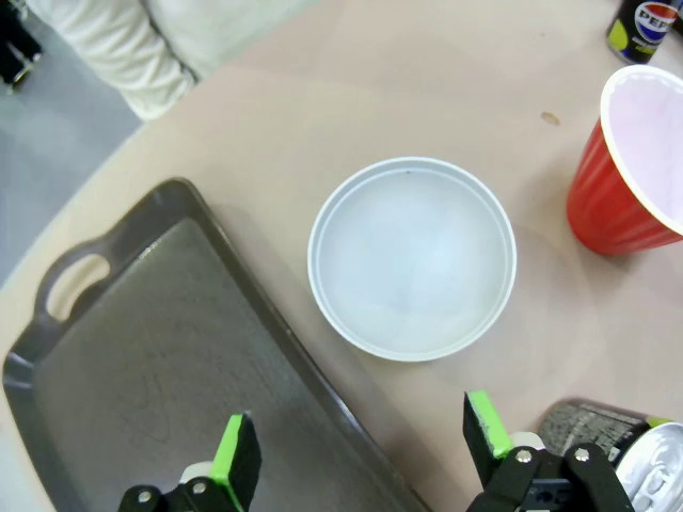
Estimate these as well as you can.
Question: Which is further into the scene, point (x=106, y=136) or point (x=603, y=481)? Reply in plain English.
Answer: Between point (x=603, y=481) and point (x=106, y=136), the one that lies farther from the camera is point (x=106, y=136).

Question: How far does point (x=603, y=481) sit from point (x=523, y=252)? Reply in plain English.
Answer: The straight-line distance between point (x=523, y=252) and point (x=603, y=481) is 7.9 inches.

Question: What is the distance between point (x=635, y=389) and point (x=52, y=62), measured point to point? Reply in plain English.
Answer: As the crow flies, point (x=635, y=389) to point (x=52, y=62) is 88.8 inches.

